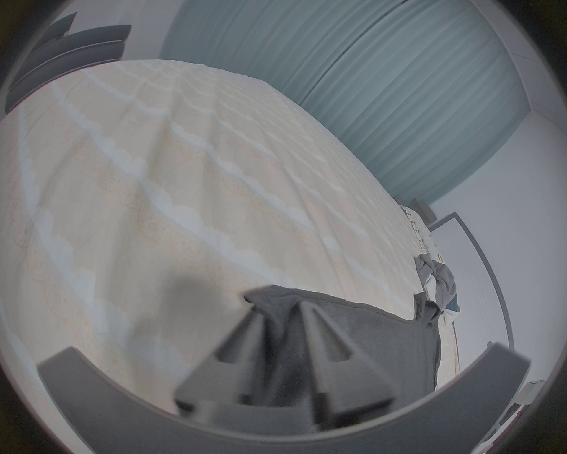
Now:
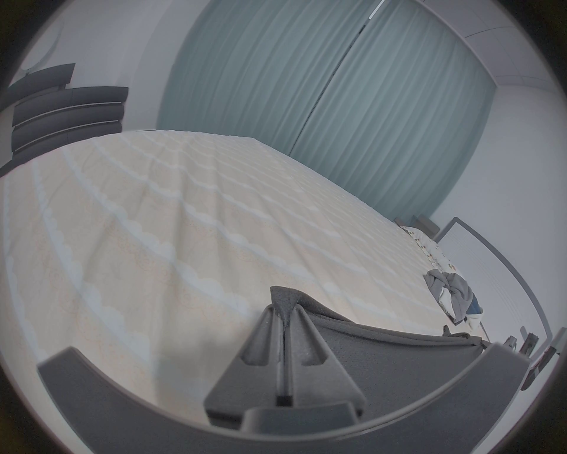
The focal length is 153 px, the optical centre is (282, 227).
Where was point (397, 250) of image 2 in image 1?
[394, 225]
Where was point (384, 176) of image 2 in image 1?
[396, 151]
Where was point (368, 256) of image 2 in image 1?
[369, 222]
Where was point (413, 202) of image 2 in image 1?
[418, 185]
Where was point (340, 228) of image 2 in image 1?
[345, 186]
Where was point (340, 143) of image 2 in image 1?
[357, 105]
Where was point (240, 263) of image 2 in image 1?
[229, 195]
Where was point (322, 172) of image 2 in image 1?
[332, 131]
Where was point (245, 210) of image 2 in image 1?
[244, 140]
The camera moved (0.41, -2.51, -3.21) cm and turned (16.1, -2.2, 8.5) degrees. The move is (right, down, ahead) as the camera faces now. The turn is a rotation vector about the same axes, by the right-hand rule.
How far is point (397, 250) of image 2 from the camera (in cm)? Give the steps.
Same point in image 1: (394, 225)
Lens distortion: too large to triangulate
Depth ≈ 53.8 cm
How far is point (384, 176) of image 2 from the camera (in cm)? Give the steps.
Same point in image 1: (396, 151)
Lens distortion: too large to triangulate
Depth ≈ 129.3 cm
